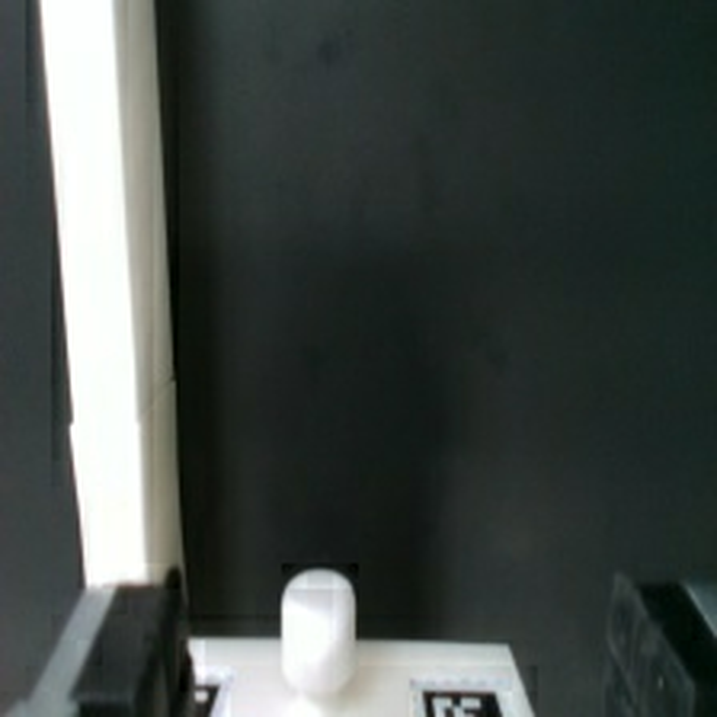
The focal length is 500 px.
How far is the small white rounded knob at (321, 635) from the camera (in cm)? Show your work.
Physical size: about 1.7 cm
Edge pixels: (283, 635), (353, 635)
Size in pixels = 353 - 283 = 70 px
Depth = focal length * physical size / size in pixels = 500 * 1.7 / 70 = 12.1 cm
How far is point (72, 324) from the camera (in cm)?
15.0
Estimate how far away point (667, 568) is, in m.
0.195
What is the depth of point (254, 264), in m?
0.180
